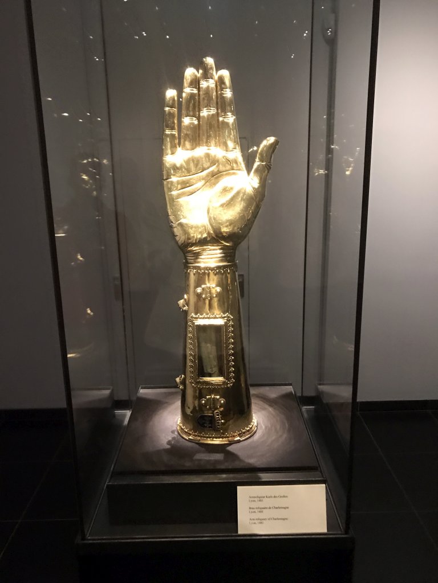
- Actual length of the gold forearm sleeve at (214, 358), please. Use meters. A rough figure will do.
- Roughly 0.39 meters.
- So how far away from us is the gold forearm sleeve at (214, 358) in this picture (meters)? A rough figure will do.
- Somewhere near 1.61 meters.
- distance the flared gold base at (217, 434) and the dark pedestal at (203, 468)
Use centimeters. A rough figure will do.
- I get 11 centimeters.
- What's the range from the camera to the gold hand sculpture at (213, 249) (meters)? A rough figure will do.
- It's about 1.59 meters away.
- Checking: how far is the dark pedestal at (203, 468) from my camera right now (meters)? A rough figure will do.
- 1.55 meters.
